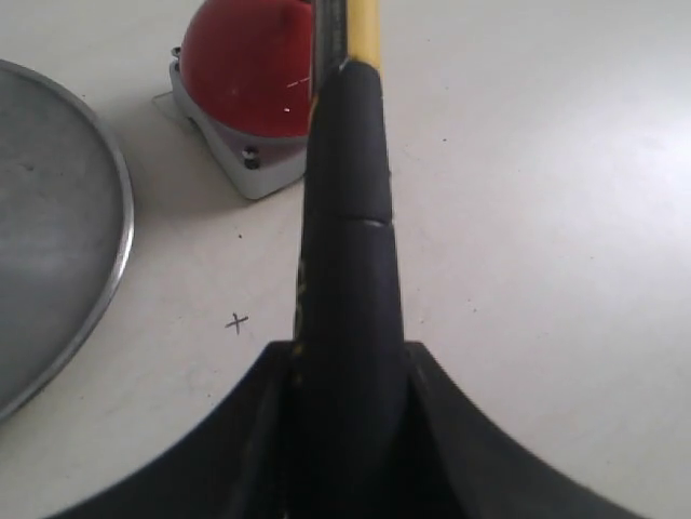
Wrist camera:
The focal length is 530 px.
Camera distance of the spot at pixel <432, 124>, in cm? Just the number. 30.7
Under 75 cm from the camera, the spot at pixel <144, 60>? Reply YES or NO. YES
Of the spot at pixel <144, 437> and the spot at pixel <583, 135>, which one is farther from the camera? spot at pixel <583, 135>
How far away does the spot at pixel <214, 258> sit from the point where this was shot, in cm? Just the number. 24.5
